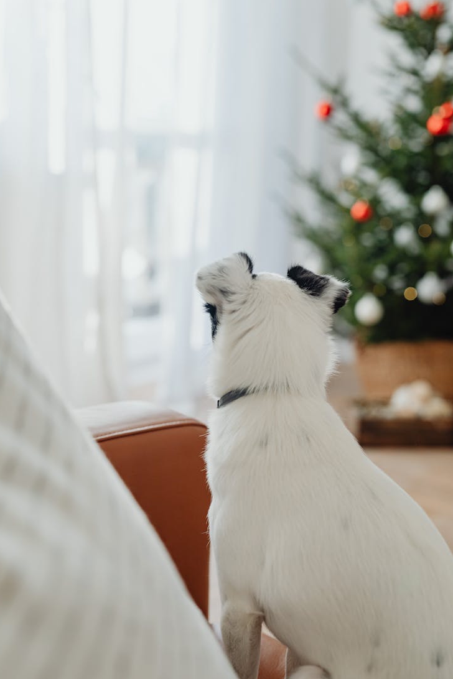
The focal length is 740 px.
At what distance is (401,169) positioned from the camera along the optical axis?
3124 mm

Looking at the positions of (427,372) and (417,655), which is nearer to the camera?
(417,655)

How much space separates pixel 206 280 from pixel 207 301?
0.04m

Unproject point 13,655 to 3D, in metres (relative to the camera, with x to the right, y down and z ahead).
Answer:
(-0.12, 0.17, 0.41)

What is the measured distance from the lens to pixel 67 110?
267 cm

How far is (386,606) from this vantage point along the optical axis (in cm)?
80

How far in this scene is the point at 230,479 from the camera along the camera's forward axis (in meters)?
0.94

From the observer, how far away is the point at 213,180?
3514 mm

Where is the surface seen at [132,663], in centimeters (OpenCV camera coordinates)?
(-6, 20, 46)

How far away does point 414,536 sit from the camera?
847mm

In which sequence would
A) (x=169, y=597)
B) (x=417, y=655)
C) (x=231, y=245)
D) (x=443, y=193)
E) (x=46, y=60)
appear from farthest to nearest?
1. (x=231, y=245)
2. (x=443, y=193)
3. (x=46, y=60)
4. (x=417, y=655)
5. (x=169, y=597)

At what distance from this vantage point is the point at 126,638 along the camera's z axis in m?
0.46

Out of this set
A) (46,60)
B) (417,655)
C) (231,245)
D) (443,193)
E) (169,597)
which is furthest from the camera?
(231,245)

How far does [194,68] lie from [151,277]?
1.07 meters

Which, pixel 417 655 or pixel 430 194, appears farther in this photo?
pixel 430 194

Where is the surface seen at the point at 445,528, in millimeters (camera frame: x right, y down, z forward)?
(665, 576, 2252)

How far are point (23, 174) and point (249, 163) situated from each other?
140cm

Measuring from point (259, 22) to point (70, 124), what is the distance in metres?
1.39

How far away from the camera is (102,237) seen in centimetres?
293

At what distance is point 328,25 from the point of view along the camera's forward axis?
4.26 meters

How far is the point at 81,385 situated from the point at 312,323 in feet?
6.67

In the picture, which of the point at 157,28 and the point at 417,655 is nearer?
the point at 417,655

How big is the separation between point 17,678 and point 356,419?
2.73m
